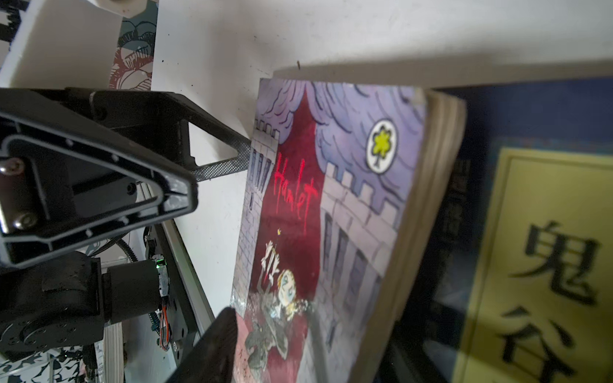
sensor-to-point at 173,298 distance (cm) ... 30.7
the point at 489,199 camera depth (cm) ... 7.1
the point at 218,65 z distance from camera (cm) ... 21.7
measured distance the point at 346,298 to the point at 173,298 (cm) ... 29.5
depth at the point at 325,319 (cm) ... 9.5
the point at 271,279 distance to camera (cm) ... 13.9
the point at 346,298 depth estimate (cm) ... 8.5
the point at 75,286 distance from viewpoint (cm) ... 26.2
